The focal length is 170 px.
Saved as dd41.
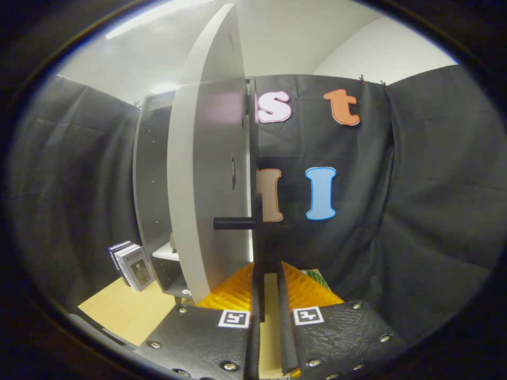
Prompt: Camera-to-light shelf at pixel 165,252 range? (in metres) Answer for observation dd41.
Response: 0.501 metres

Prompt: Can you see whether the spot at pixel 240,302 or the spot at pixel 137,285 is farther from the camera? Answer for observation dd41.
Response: The spot at pixel 137,285

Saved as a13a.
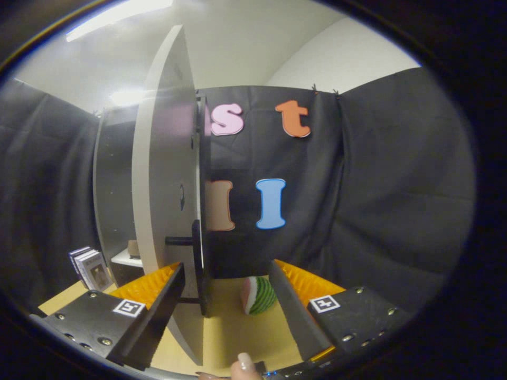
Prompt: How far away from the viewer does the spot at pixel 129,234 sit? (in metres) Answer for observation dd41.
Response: 0.947 metres

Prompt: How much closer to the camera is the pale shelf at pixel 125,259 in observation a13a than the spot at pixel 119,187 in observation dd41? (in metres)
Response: 0.466 metres

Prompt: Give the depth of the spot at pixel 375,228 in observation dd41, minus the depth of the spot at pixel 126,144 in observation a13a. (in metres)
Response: 0.237 metres

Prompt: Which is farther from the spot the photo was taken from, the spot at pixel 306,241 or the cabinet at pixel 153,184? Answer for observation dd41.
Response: The spot at pixel 306,241

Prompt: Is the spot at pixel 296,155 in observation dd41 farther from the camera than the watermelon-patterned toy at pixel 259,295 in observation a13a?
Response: Yes

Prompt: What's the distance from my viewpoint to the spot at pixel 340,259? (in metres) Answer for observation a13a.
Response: 0.875 metres

